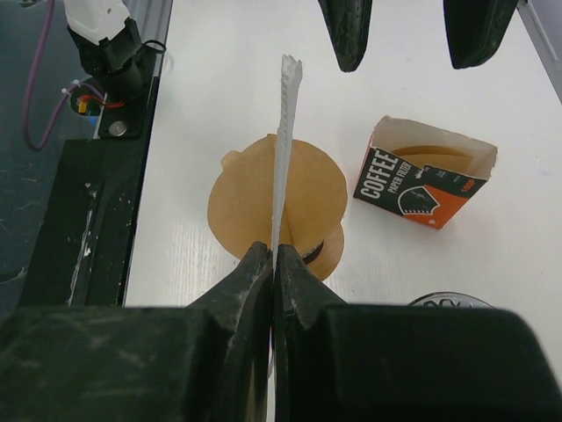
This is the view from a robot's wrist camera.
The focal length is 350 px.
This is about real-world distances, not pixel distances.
The Euclidean distance from pixel x=109, y=316 to pixel x=168, y=203 measures 50.5 centimeters.
The distance separating pixel x=216, y=379 and pixel x=321, y=206 is roughly 23.1 centimeters.
In camera coordinates, pixel x=454, y=149 has a depth of 41.3 centimeters.
Of pixel x=216, y=379 and pixel x=168, y=203, the one in front from the camera's view is pixel x=216, y=379.
Seen from the camera, pixel x=313, y=397 lies at a depth of 4.3 centimeters.
